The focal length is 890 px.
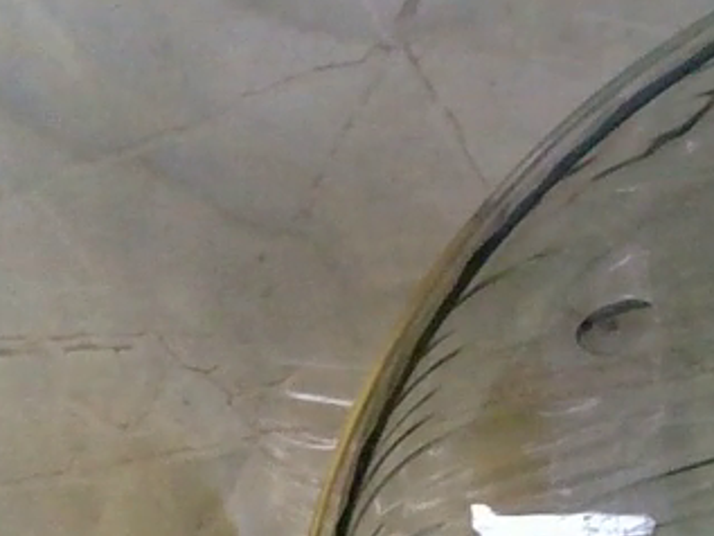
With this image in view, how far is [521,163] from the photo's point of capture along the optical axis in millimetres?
85

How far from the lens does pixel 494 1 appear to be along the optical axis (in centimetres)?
7.8

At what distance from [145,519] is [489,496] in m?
0.037

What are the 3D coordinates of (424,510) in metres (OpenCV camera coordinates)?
(0.008, 0.027, 0.097)

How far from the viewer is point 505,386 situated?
0.308 ft

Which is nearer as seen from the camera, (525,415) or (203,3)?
(203,3)

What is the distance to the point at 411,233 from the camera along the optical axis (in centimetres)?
8.4

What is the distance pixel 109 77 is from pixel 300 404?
0.036 metres

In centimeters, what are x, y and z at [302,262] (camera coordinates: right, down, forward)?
(-0.5, -0.1, 8.3)

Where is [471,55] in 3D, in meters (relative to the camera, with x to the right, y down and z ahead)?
(0.010, -0.019, 0.079)

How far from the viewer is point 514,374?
0.307ft

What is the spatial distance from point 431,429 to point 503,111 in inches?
1.34

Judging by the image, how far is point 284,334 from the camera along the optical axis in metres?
0.085

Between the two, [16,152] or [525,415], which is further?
[525,415]

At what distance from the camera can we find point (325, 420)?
0.090 meters

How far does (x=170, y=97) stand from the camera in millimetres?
75

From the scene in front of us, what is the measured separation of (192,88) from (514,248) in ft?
0.114

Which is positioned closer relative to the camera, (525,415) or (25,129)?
(25,129)

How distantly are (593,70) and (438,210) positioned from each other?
20 millimetres

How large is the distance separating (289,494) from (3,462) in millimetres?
27

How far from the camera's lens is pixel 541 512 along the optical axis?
0.102 meters
